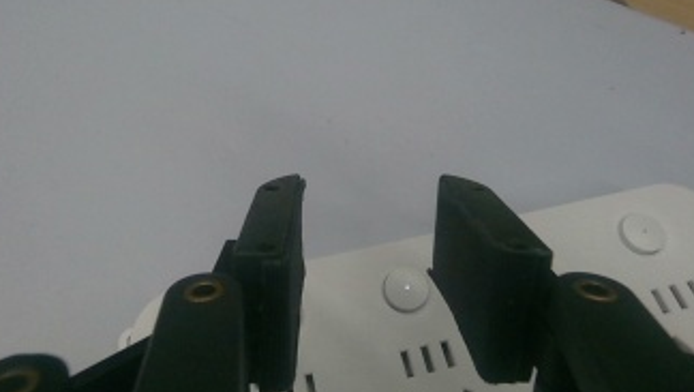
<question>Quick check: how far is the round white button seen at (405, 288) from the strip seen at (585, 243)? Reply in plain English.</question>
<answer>The distance of the round white button seen at (405, 288) from the strip seen at (585, 243) is about 6.4cm.</answer>
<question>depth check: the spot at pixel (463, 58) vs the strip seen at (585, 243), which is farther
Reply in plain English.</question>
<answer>Out of the spot at pixel (463, 58) and the strip seen at (585, 243), the one further from the camera is the spot at pixel (463, 58).</answer>
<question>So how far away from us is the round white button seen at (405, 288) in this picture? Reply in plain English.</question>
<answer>The estimated depth of the round white button seen at (405, 288) from the camera is 15.1cm.</answer>
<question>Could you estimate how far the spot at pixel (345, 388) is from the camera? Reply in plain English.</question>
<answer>From the viewpoint of this photo, the spot at pixel (345, 388) is 13.7cm away.</answer>
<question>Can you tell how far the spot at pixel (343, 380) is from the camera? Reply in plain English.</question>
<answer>Relative to the camera, the spot at pixel (343, 380) sits at a depth of 13.8cm.</answer>
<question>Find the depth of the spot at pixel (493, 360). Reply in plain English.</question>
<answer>The spot at pixel (493, 360) sits 8.0cm from the camera.</answer>
